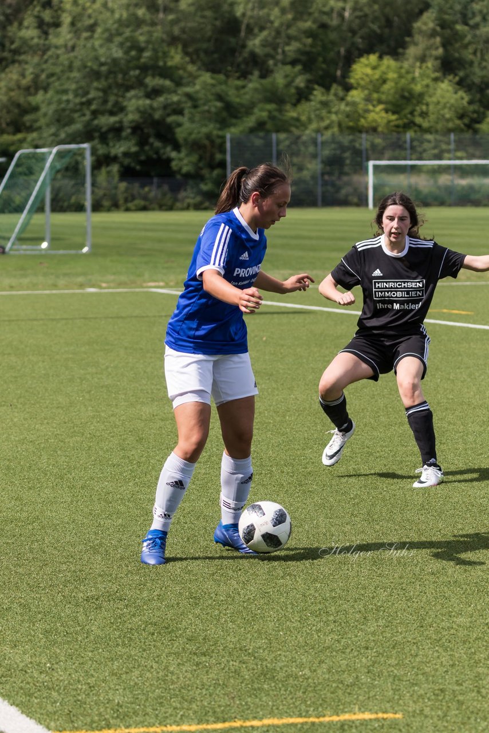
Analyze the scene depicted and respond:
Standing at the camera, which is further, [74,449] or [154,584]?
[74,449]

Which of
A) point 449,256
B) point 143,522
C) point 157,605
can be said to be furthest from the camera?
point 449,256

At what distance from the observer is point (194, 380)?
28.3ft

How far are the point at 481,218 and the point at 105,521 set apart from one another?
6850 cm

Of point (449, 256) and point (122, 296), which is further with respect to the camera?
point (122, 296)

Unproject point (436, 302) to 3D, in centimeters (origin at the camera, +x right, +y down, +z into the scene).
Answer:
(292, -97, 2947)

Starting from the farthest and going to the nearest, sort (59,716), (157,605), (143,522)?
(143,522) → (157,605) → (59,716)

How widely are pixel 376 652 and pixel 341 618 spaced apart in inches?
24.6

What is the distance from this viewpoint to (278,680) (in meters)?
6.50

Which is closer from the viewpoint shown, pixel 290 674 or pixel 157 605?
pixel 290 674

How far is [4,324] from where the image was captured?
25.2 metres

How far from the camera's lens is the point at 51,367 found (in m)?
19.0

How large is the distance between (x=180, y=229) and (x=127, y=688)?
62513 mm

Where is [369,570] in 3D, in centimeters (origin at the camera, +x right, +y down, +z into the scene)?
(55, 90, 858)

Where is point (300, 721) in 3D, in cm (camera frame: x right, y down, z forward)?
(17, 110, 600)

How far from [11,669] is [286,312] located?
21086mm

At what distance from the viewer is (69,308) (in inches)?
1119

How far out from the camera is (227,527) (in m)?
9.26

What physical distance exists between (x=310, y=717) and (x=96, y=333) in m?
17.5

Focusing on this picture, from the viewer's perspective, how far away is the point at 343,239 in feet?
182

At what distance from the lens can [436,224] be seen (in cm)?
6804

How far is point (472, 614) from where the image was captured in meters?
7.59

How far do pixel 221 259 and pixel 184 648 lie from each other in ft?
6.60
